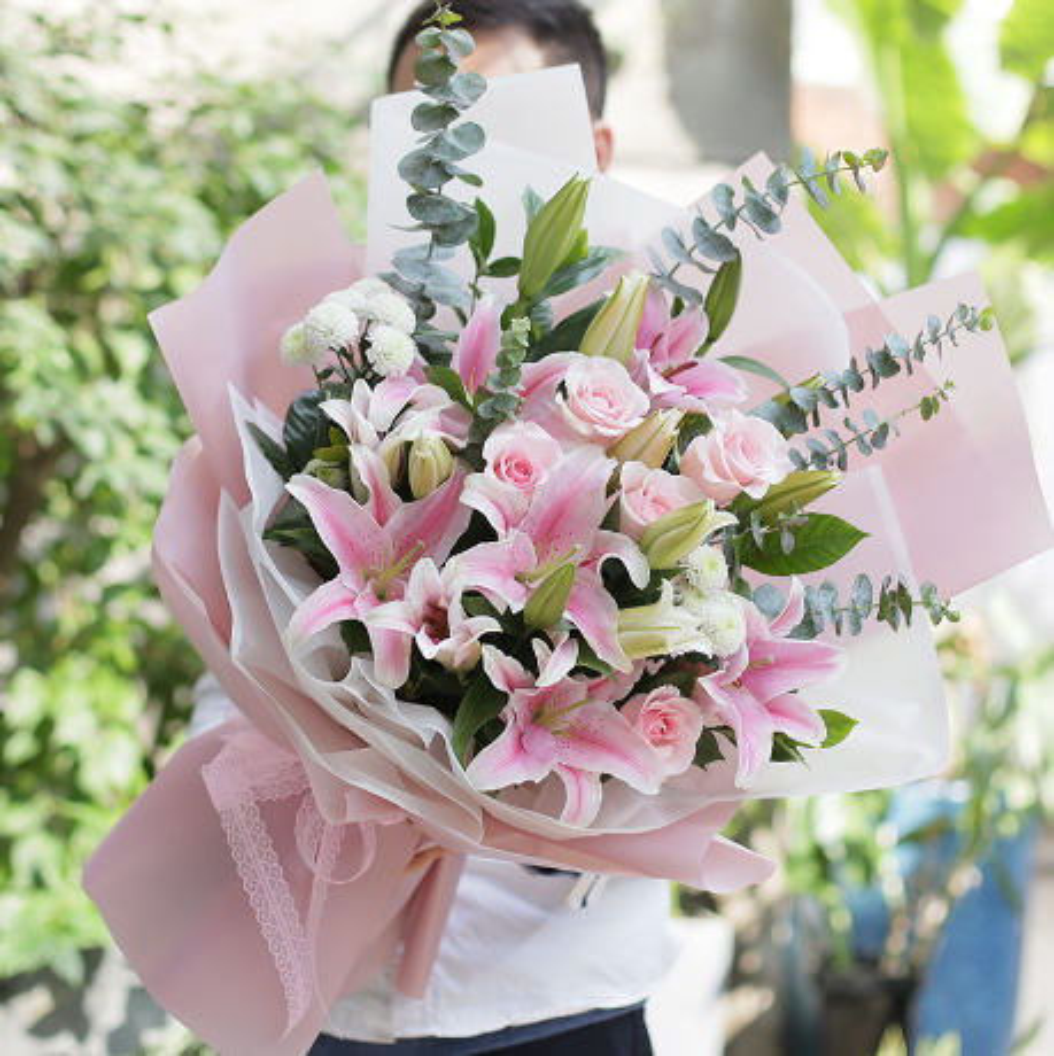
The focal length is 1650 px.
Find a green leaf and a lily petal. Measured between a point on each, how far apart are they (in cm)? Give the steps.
Green leaf: at (807, 547), depth ~ 125.8 cm
Lily petal: at (570, 506), depth ~ 117.0 cm
Gap across the image ~ 18.5 cm
Depth gap = 125.8 - 117.0 = 8.8 cm
Total distance = sqrt(gap across the image**2 + depth gap**2) = sqrt(18.5**2 + 8.8**2) = 20.5 cm
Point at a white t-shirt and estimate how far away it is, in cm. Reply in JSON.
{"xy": [510, 946], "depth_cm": 155.8}
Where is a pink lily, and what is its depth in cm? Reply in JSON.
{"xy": [559, 547], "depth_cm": 117.2}
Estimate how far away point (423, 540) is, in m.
1.209
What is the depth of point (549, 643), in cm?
116.5
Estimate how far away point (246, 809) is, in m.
1.333
